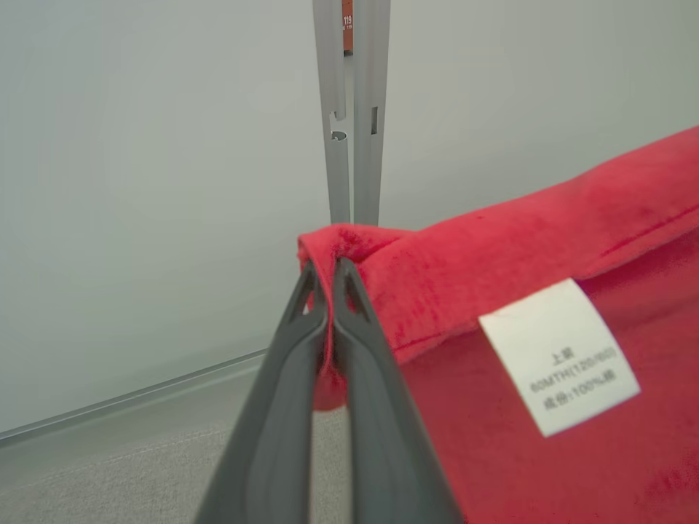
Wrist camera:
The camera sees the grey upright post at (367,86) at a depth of 41 cm.
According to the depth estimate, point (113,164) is 37 cm from the camera.
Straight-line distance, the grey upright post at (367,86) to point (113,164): 30 cm.
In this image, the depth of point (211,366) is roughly 65 cm.
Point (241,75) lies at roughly 35 cm from the camera.
